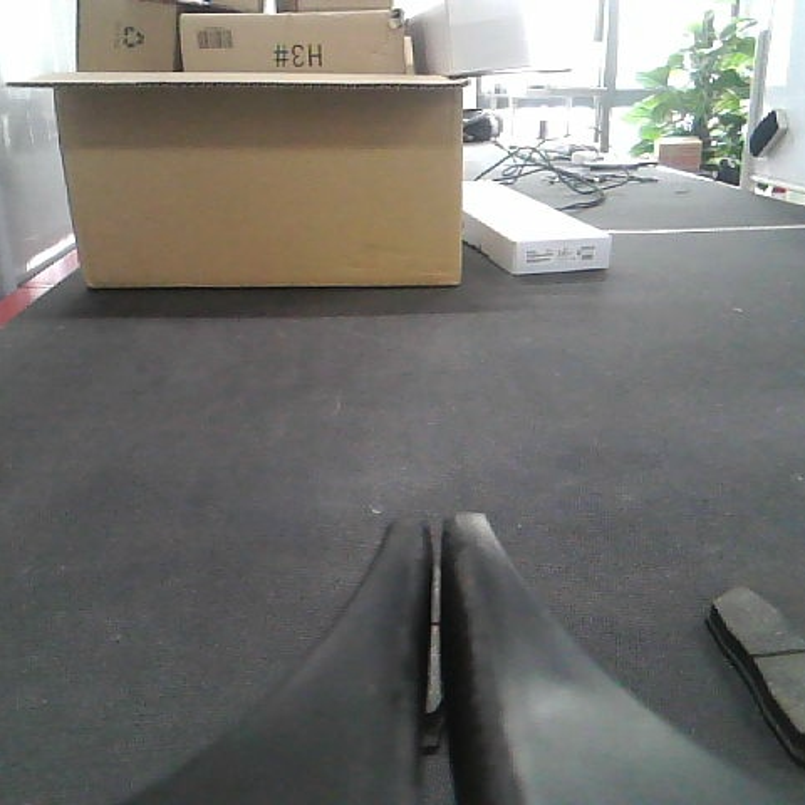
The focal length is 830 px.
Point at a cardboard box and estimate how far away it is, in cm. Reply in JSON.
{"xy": [210, 180], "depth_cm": 95.8}
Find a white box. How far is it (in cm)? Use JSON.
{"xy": [524, 233], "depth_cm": 111.2}
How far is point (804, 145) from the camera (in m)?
1.676
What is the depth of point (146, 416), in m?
0.646
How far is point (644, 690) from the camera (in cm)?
36.4
